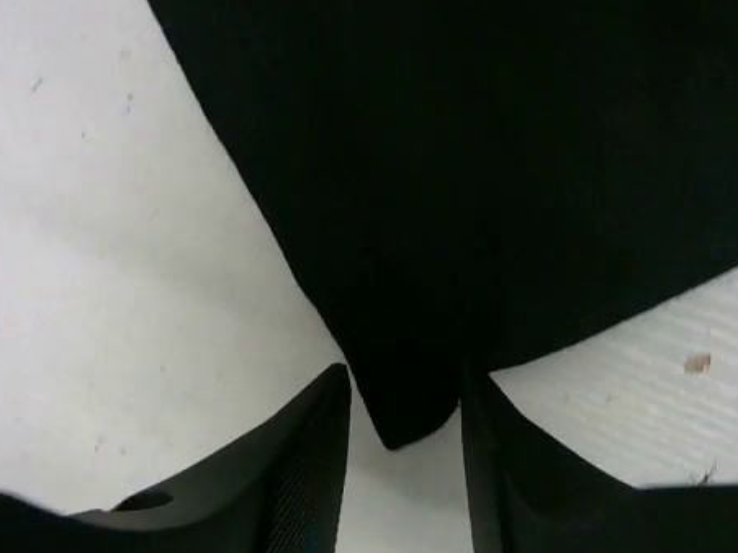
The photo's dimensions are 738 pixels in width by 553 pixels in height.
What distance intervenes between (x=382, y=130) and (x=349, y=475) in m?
0.086

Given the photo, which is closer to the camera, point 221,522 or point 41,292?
point 221,522

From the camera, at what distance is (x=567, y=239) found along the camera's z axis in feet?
0.445

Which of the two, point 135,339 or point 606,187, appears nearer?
point 606,187

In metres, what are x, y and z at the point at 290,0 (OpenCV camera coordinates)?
(-0.018, -0.063, 0.151)

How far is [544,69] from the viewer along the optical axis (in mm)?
134

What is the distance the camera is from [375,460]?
0.161 metres

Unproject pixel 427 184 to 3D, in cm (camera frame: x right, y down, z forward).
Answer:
(1.3, -2.1, 14.4)

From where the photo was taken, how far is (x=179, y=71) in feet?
0.541

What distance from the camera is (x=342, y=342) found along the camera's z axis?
15.8 cm

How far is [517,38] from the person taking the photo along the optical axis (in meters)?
0.135

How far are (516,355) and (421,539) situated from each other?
54 mm

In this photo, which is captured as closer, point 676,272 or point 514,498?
point 514,498

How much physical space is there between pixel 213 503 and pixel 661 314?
10.2cm

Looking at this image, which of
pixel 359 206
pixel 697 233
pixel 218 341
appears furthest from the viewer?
pixel 218 341

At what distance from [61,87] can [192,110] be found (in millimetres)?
40

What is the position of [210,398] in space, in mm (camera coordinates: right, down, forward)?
(-42, 32, 174)

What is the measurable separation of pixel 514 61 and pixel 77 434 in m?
0.156

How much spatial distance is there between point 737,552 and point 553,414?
0.119 m

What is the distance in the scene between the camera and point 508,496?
7.4 cm

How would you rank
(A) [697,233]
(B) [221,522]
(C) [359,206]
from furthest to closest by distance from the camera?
1. (C) [359,206]
2. (A) [697,233]
3. (B) [221,522]

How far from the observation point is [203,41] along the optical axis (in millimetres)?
160

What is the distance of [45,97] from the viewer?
17.9 centimetres
